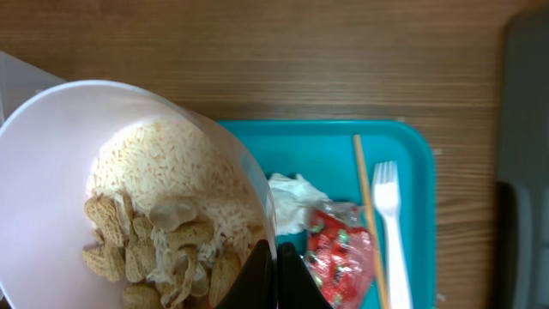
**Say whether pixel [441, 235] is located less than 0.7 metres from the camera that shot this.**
yes

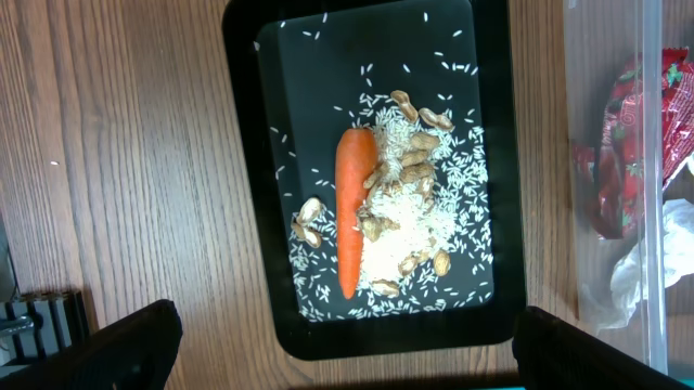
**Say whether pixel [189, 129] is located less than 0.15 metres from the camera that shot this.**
no

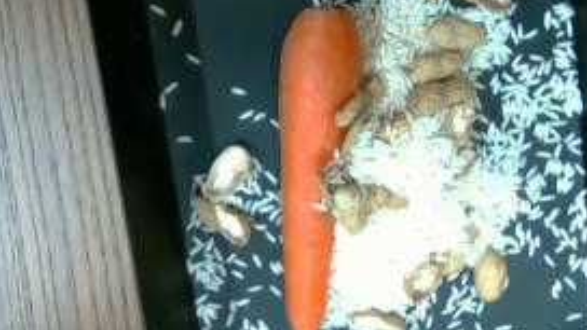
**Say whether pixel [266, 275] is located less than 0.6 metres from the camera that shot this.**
yes

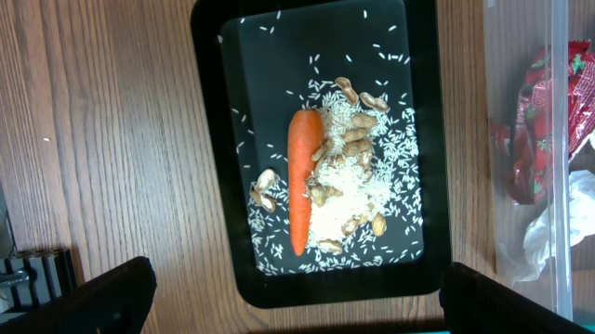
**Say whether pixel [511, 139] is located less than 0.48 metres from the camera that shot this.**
yes

